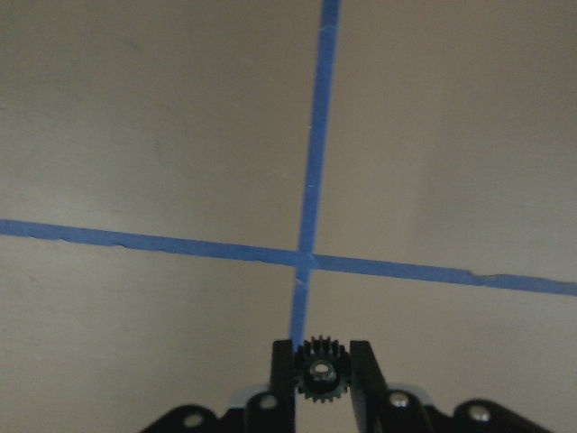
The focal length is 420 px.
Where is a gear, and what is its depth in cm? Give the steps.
Position in the image: (321, 360)
Edges: (322, 338), (322, 401)
Size in the image = 401 - 338 = 63 px
Real size ≈ 2.1 cm
Depth = focal length × real size / size in the image = 420 × 2.1 / 63 = 14.0 cm
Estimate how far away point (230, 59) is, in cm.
23.8
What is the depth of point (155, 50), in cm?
23.7
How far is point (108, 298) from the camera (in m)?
0.272
